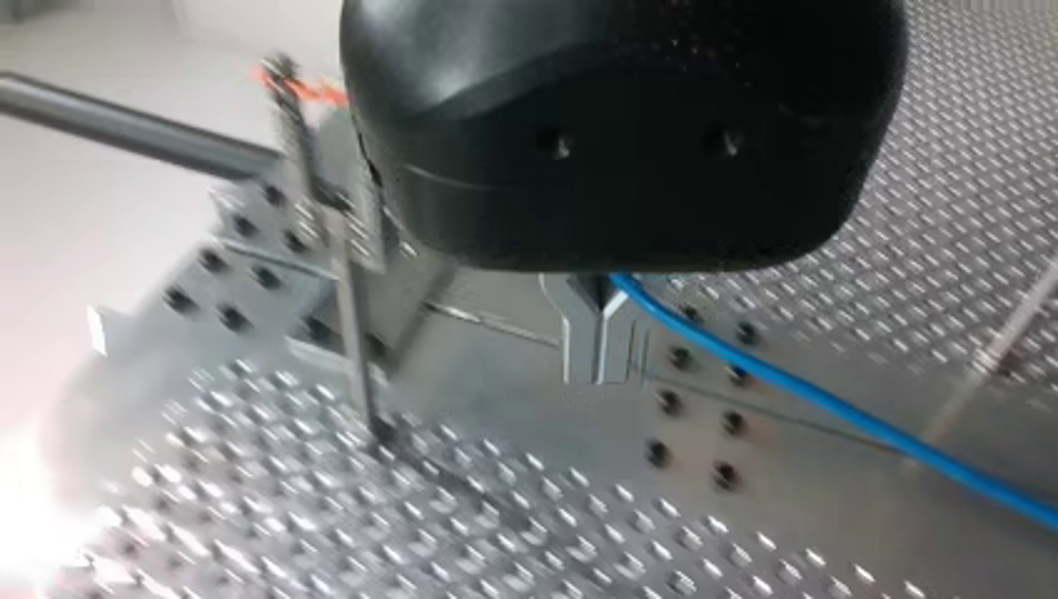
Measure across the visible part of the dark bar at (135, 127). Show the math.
Actual span ≈ 2.7 cm
Opposite edges: (129, 151), (140, 113)
Span in the image = √((140 − 129)² + (151 − 113)²) = 40 px
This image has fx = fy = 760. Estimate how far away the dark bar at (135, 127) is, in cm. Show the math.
Depth = focal length × actual span ÷ span in the image = 760 × 2.7 ÷ 40 = 51.3 cm
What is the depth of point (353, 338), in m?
0.29
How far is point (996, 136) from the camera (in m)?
0.56
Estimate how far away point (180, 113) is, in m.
1.62
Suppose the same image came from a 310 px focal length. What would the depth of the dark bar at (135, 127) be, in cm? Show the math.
Depth = focal length × actual span ÷ span in the image = 310 × 2.7 ÷ 40 = 20.9 cm
